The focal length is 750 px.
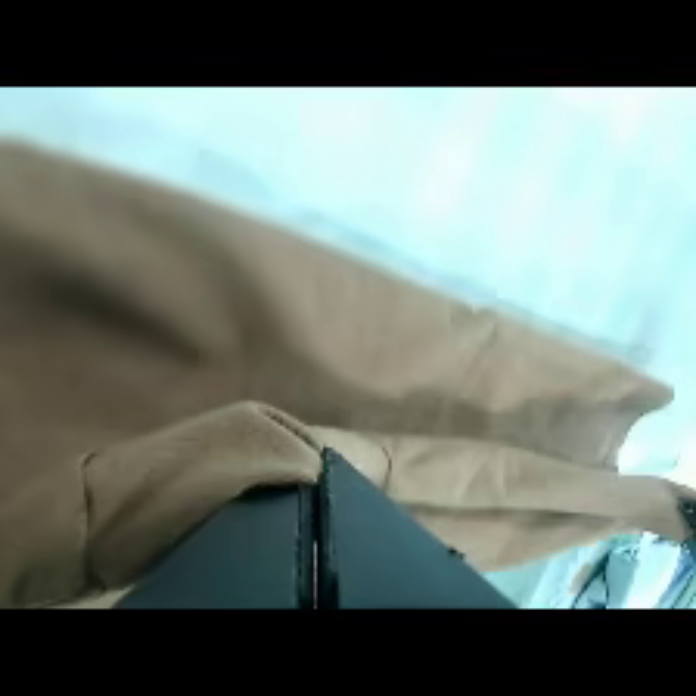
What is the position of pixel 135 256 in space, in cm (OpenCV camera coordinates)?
(-6.0, -3.3, 23.8)

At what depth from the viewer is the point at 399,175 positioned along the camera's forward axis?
31.9cm

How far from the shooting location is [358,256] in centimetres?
31.9

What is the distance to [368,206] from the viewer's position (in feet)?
1.027

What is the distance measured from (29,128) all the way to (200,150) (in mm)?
57

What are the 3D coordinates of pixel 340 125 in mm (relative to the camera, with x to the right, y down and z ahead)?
(6, -89, 285)

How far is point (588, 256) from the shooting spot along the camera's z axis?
479mm

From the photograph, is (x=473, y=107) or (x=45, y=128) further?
(x=473, y=107)

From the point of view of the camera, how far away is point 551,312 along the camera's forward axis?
1.541ft

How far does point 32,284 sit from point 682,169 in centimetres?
47.7

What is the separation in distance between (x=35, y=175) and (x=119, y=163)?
0.027 meters

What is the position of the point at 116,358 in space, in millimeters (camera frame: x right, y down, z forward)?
(-69, 0, 249)

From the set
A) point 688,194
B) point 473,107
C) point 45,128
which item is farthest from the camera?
point 688,194

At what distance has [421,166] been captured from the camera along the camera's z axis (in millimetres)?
328

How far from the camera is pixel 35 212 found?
0.697 feet

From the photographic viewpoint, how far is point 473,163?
354 millimetres

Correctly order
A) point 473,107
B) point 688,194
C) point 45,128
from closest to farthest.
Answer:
point 45,128
point 473,107
point 688,194

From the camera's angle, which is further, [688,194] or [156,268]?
[688,194]

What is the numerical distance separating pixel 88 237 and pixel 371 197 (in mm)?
129

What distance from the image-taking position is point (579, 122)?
410 millimetres

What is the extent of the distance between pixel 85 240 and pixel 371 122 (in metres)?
0.129
